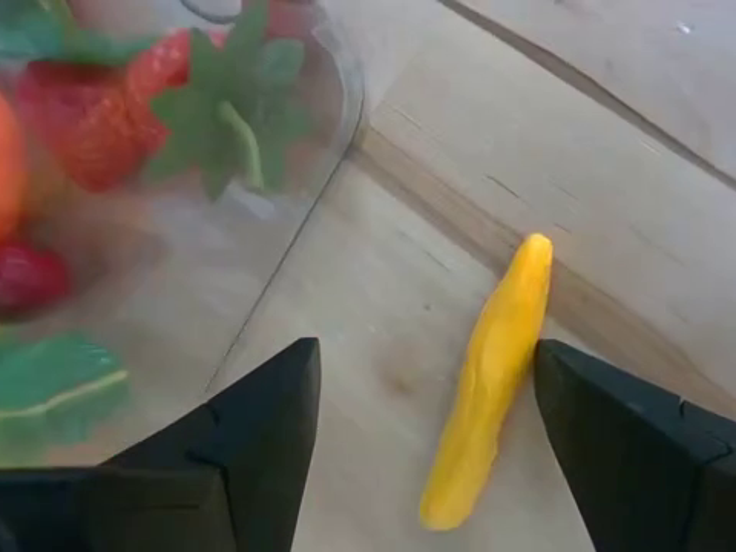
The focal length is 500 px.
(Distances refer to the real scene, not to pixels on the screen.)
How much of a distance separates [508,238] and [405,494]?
0.06m

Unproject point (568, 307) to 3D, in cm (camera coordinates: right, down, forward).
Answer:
(4.3, 0.7, 10.4)

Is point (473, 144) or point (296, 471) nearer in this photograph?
point (296, 471)

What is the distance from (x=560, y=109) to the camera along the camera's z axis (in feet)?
0.35

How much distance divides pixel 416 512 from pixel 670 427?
0.217 feet

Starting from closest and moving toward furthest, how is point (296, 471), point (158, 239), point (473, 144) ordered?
point (296, 471) → point (473, 144) → point (158, 239)

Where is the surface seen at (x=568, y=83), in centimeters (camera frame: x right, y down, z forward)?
(4.3, -4.2, 10.5)

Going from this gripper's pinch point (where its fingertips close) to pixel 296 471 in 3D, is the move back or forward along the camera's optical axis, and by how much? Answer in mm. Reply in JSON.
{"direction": "back", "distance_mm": 23}

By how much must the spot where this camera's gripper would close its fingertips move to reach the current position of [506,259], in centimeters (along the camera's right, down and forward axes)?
(1.5, -2.2, 0.0)

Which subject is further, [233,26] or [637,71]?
[233,26]

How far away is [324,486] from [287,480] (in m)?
0.04

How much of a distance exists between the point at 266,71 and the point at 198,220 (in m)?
0.04

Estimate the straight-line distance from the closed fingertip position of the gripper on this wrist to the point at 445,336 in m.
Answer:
0.006

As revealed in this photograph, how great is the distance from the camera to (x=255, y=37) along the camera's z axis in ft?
0.41

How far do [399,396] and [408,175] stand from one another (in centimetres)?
5.1

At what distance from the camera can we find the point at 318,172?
12.2 centimetres

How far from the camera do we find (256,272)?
0.13 m

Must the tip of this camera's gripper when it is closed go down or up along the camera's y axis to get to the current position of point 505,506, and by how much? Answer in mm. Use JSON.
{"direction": "down", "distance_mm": 32}

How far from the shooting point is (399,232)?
4.59 inches

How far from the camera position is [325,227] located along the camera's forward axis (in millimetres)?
123

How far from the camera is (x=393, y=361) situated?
116mm

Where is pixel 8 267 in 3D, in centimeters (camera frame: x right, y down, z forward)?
(-8.9, -0.2, 12.7)

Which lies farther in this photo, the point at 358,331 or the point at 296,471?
the point at 358,331

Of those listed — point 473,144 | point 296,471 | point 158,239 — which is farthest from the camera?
point 158,239

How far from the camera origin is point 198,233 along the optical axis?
133 mm

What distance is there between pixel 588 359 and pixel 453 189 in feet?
0.15

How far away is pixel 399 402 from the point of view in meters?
0.12
